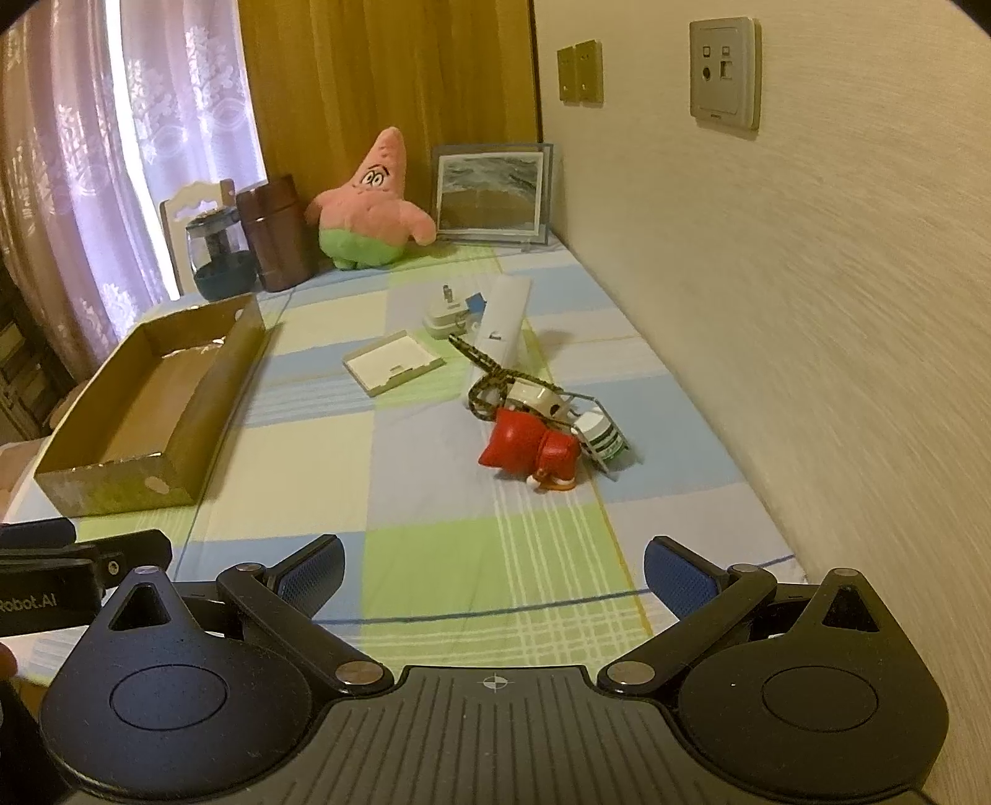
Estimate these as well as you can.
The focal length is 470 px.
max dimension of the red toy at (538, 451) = 0.065 meters
